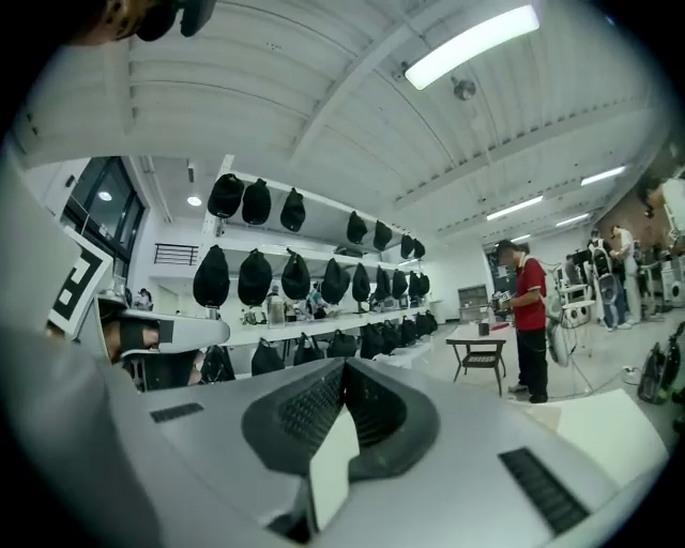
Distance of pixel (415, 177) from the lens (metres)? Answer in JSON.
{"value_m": 2.1}

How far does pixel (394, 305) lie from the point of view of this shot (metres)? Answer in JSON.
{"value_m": 1.7}

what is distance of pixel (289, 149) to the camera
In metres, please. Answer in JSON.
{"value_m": 1.5}

